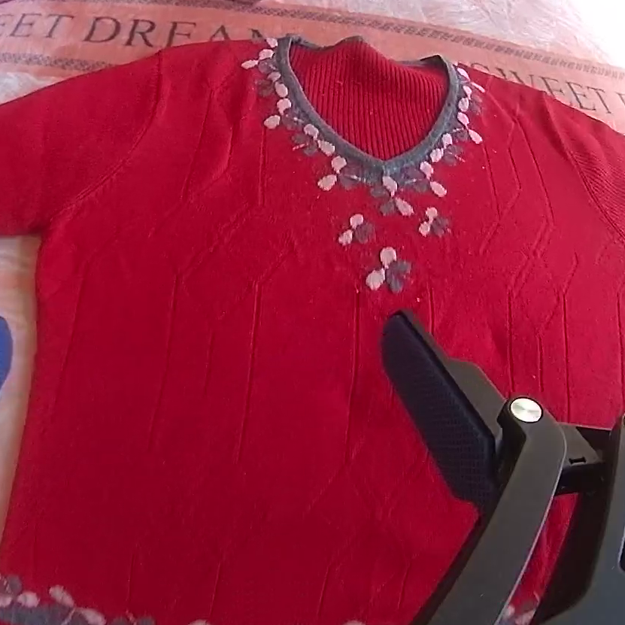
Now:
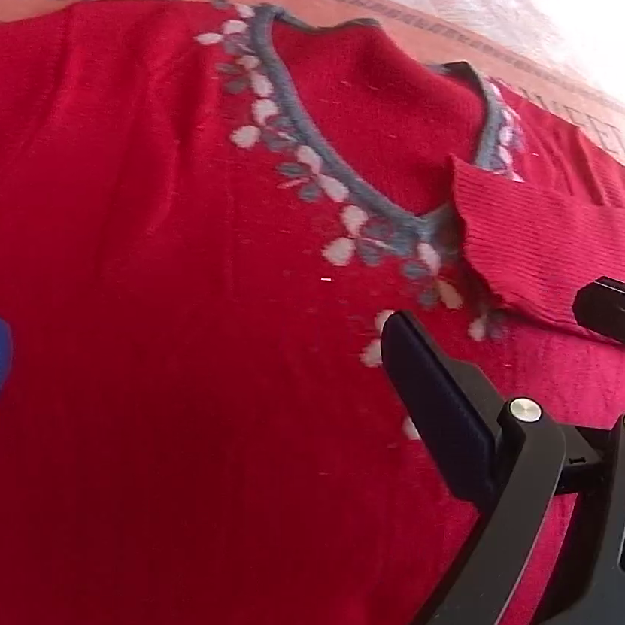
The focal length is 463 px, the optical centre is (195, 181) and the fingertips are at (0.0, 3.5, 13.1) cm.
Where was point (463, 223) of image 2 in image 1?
[419, 164]
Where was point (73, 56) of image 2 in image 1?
[165, 83]
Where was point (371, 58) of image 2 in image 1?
[358, 63]
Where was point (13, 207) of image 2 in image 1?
[136, 171]
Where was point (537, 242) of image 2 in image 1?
[485, 177]
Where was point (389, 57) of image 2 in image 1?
[371, 61]
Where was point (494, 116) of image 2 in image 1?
[455, 92]
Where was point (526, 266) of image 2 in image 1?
[472, 191]
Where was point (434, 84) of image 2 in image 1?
[406, 75]
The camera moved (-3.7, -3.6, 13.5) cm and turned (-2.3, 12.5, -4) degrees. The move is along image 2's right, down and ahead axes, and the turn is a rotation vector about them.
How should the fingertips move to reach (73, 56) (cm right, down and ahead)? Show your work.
Same point in image 1: (165, 83)
Lens distortion: small
Without the rotation = (165, 83) rotated by (2.3, -12.5, 4) degrees = (68, 54)
Shift in x = 68 − 73 = -5 px, too small to triangulate
Estimated depth ≈ 22.1 cm
Right of the camera ≈ -6.1 cm
Down from the camera ≈ -6.3 cm
From the fingertips = (right, down, depth) − fingertips = (-6.1, -6.3, 22.1) − (0.0, 3.5, 13.1) = (-6.1, -9.8, 9.0) cm
Between the fingers? no
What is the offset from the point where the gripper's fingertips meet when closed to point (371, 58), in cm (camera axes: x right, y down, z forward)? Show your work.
Same point in image 1: (358, 63)
Lens distortion: large, but it mostly cancels out here
Without the rotation = (358, 63) rotated by (2.3, -12.5, 4) degrees = (260, 57)
Shift in x = 260 − 371 = -111 px
Pixels from centre = 260 − 195 = 65 px
Depth = (focal length × move right − pixels from centre × move ahead) / shift = (463 × (-3.7) − 65 × 13.5) / (-111) = (-1713.1 − 877.5) / (-111) = -2590.6 / (-111) = 23.3 cm
Right of the camera ≈ 9.6 cm
Down from the camera ≈ -6.7 cm
From the fingertips = (right, down, depth) − fingertips = (9.6, -6.7, 23.3) − (0.0, 3.5, 13.1) = (9.6, -10.2, 10.2) cm
Between the fingers? no
